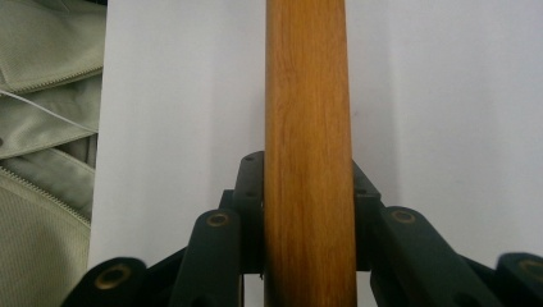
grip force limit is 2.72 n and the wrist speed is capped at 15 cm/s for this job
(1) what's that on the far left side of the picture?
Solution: beige-green fabric with zippers
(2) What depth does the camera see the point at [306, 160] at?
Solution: 7.3 cm
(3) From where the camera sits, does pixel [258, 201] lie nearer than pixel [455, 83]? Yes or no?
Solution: Yes
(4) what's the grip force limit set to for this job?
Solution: the grip force limit is 2.72 n.
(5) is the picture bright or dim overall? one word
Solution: dim
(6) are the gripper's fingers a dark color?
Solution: yes, the gripper's fingers are black or very dark.
